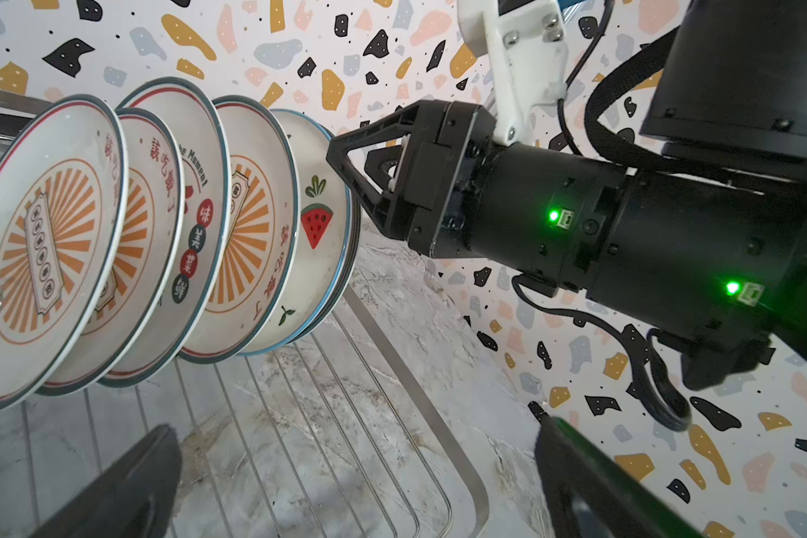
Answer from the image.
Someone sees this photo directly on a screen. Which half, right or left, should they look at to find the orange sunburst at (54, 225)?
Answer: left
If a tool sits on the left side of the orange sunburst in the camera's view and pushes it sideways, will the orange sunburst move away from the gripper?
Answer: no
